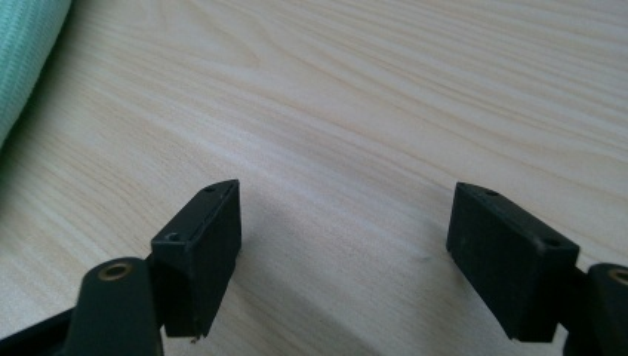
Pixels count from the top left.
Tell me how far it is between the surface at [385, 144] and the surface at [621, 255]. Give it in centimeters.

8.4 centimeters

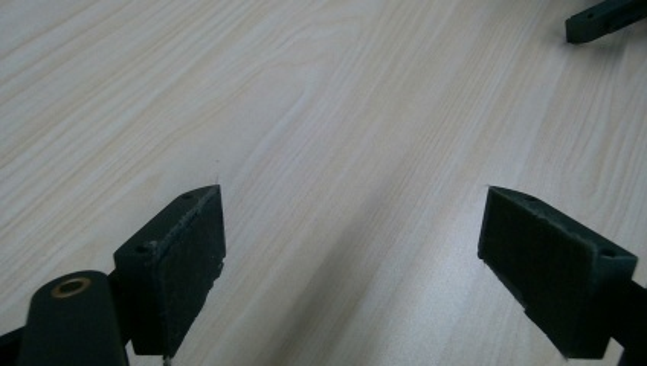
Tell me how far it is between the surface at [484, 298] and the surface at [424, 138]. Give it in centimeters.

8.5 centimeters

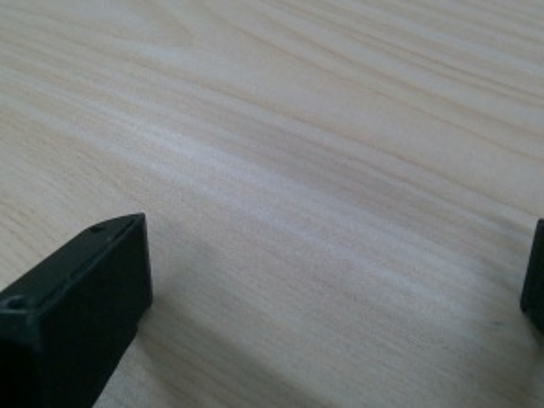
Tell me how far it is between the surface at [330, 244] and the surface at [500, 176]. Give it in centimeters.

5.3 centimeters

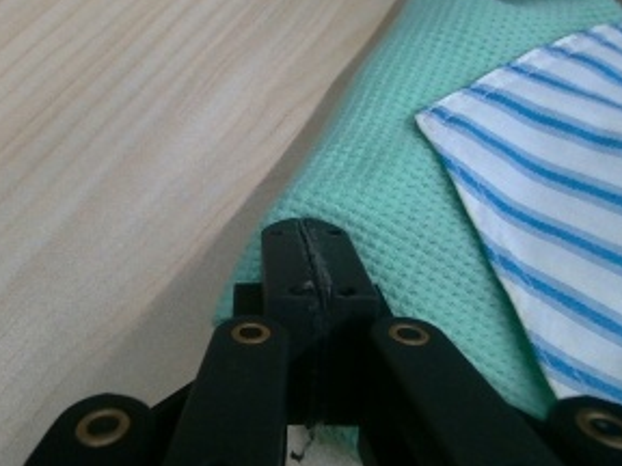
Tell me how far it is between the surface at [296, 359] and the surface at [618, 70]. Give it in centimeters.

11.6 centimeters

